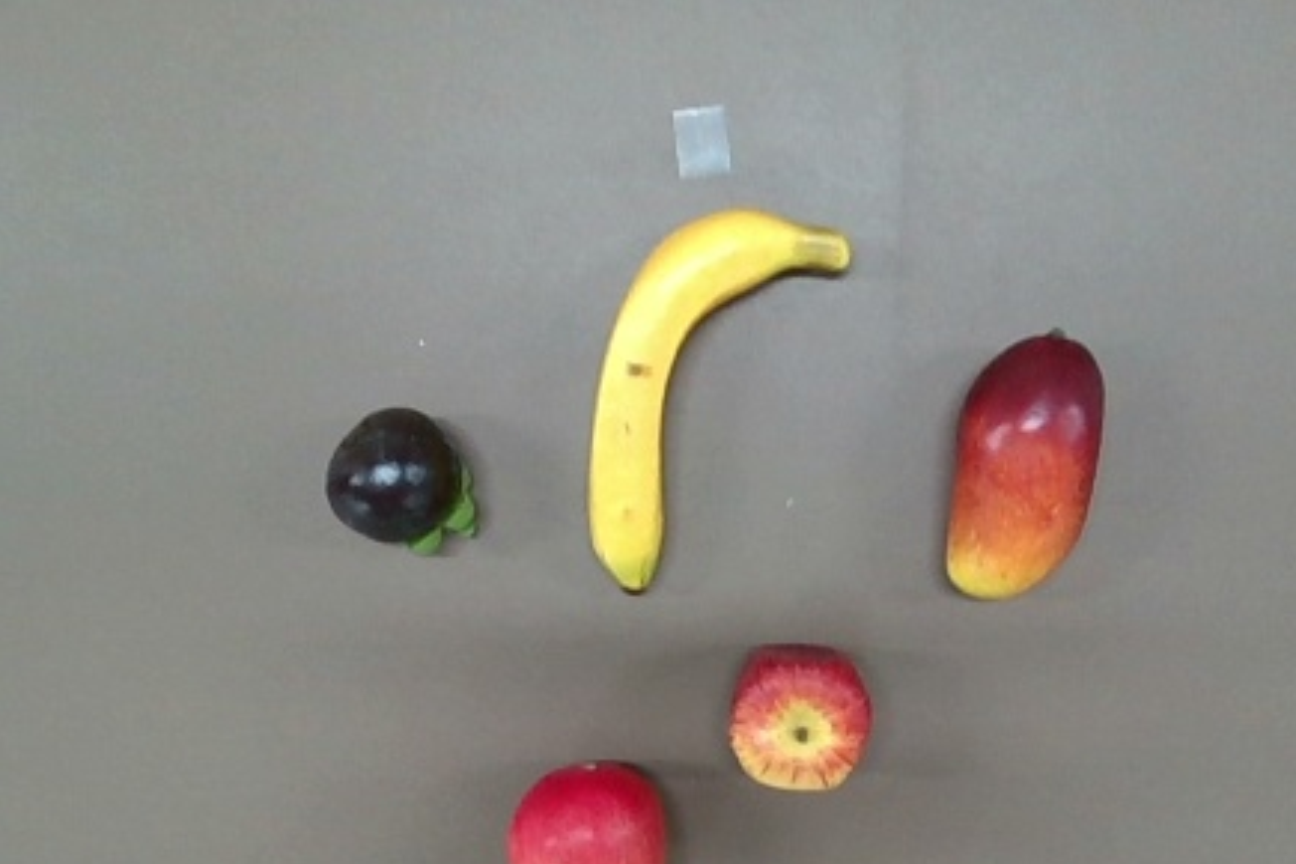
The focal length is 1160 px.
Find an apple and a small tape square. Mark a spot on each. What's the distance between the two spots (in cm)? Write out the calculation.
Apple: at (802, 704), depth: about 52.1 cm
Small tape square: at (701, 144), depth: about 53.2 cm
Gap in the image plane: about 26.1 cm
Depth gap = 53.2 - 52.1 = 1.1 cm
Distance = sqrt(gap in the image plane^2 + depth gap^2) = sqrt(26.1^2 + 1.1^2) = 26.1 cm
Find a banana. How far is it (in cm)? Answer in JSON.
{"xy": [734, 248], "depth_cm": 51.2}
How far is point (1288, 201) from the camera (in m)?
0.525
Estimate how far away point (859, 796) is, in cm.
58.9
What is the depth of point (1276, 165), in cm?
52.2
